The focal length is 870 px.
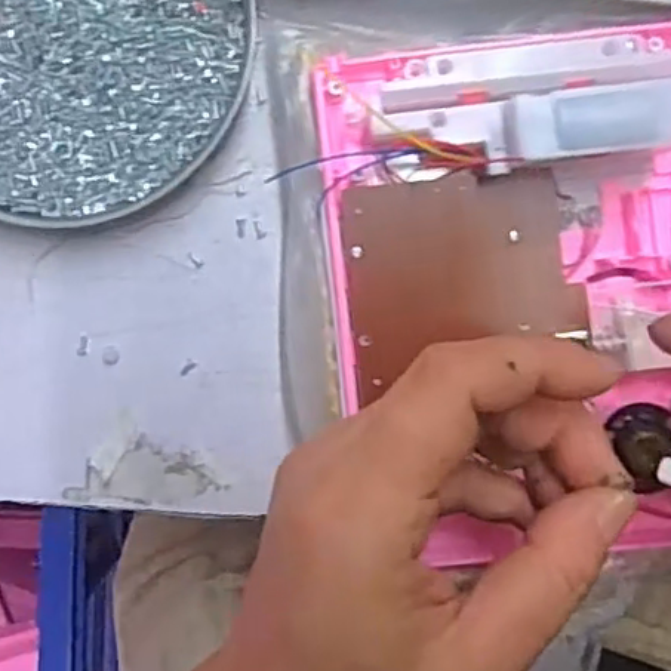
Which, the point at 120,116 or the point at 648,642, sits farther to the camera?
the point at 648,642

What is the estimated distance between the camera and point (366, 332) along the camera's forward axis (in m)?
0.28

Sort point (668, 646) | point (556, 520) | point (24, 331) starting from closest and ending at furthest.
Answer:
point (556, 520), point (24, 331), point (668, 646)

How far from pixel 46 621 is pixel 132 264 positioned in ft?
1.23

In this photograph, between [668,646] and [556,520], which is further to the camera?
[668,646]

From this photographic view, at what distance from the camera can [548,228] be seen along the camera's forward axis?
27.9 cm

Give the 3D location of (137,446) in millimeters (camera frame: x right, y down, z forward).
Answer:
(-74, 41, 326)

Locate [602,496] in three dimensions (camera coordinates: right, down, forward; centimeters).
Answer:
(6.4, 3.8, 22.0)

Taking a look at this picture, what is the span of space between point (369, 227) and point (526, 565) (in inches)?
4.52

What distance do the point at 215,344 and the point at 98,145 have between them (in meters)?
0.08

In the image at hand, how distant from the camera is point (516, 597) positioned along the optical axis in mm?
215

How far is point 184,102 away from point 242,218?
4.7cm

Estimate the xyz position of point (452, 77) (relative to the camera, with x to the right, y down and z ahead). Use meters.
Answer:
(0.036, -0.080, 0.264)

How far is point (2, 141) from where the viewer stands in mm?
297

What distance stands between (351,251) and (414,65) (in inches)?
2.41

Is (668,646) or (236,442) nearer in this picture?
(236,442)

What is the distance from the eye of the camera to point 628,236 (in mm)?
290

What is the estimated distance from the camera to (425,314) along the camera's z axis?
28.3cm

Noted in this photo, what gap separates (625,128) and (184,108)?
0.15 m

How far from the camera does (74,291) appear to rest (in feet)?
1.06

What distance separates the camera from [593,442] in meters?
0.23

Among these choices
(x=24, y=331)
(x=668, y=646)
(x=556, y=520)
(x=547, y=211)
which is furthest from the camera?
(x=668, y=646)

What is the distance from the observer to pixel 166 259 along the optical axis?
1.055ft
